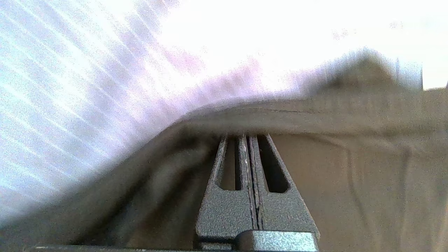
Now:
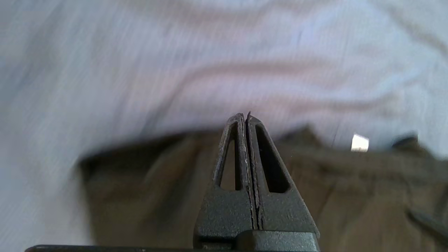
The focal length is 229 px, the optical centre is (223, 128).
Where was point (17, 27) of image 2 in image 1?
out of view
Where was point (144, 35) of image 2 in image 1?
out of view
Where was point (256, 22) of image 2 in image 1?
out of view
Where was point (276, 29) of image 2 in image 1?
out of view
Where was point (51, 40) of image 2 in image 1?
out of view
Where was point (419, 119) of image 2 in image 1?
out of view
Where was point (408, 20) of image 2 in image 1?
out of view
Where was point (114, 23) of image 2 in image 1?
out of view
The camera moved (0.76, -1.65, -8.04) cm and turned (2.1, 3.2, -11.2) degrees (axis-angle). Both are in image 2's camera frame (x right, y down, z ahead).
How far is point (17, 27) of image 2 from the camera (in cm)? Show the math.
In image 1: out of view, so can't triangulate
Estimated depth ≈ 15.0 cm
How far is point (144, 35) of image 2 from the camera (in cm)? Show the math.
In image 1: out of view, so can't triangulate
Estimated depth ≈ 17.9 cm
